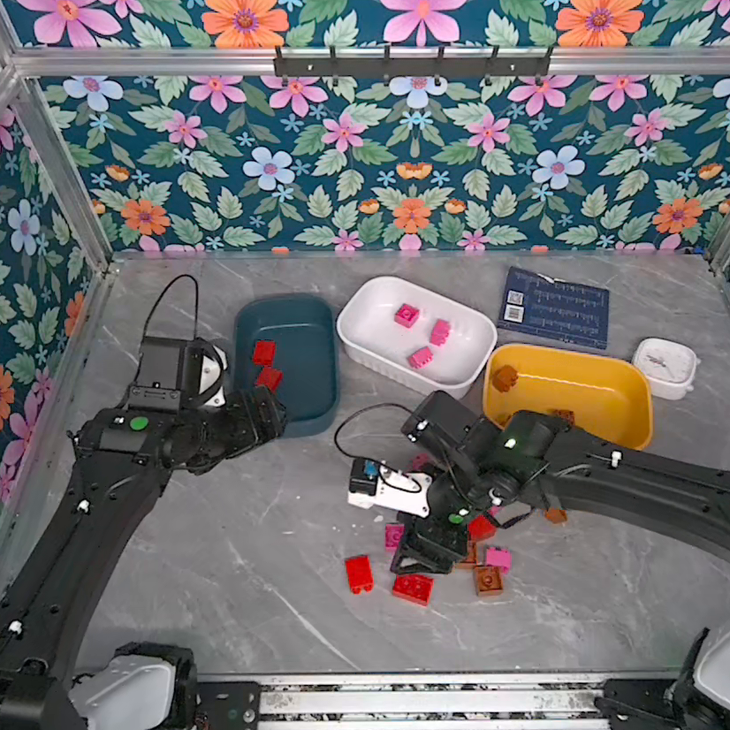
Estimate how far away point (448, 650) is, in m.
0.802
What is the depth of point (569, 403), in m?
1.022
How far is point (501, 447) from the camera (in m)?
0.596
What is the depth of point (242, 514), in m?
0.913
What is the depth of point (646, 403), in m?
0.945
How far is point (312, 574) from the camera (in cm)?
86.0
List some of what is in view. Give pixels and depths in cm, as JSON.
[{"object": "red lego brick upright", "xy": [359, 569], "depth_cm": 85.4}, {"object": "small white round dish", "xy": [670, 367], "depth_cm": 102.4}]
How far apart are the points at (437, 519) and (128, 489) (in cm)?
33.0
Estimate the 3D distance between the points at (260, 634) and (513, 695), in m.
0.317
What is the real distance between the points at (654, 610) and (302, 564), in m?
0.460
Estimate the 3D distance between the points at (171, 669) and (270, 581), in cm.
22.3
